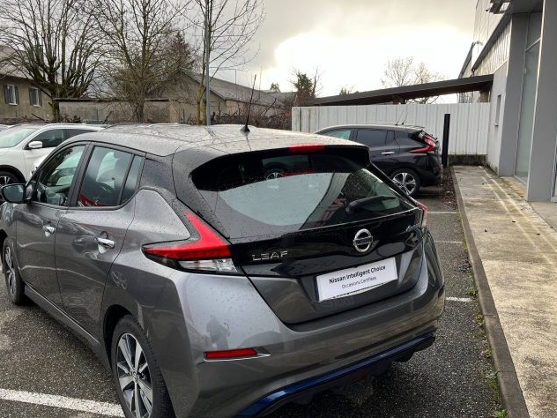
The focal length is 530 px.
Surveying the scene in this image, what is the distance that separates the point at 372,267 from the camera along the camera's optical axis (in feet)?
8.92

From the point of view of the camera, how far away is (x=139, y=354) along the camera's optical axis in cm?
276

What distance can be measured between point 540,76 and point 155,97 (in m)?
27.2

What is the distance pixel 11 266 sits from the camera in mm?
4977

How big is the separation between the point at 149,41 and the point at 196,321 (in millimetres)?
24646

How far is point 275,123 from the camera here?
80.4 ft

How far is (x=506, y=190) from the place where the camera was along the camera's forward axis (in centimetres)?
1252

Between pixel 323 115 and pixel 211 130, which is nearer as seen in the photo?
pixel 211 130

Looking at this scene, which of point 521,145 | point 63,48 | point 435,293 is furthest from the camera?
point 63,48

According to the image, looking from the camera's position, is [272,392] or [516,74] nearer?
[272,392]

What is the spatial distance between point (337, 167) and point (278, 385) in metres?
1.27

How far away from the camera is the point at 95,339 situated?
10.5 feet

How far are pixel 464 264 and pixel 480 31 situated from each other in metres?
21.8

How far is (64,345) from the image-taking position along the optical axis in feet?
13.5

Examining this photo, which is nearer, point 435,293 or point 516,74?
point 435,293

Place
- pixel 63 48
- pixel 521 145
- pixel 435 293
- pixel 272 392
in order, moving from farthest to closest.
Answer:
pixel 63 48, pixel 521 145, pixel 435 293, pixel 272 392

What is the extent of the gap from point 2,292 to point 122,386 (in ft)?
10.7

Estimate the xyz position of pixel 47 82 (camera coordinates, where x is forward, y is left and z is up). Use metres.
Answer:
(40.17, 17.74, 9.70)

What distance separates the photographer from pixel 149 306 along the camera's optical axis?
8.32 feet

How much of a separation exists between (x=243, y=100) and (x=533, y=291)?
4853 centimetres

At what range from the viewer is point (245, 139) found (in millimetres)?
2985

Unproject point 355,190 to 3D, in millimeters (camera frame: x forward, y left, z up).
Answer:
(2941, -422, 98)

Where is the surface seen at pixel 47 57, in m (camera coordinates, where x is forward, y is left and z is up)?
(40.27, 17.76, 11.60)
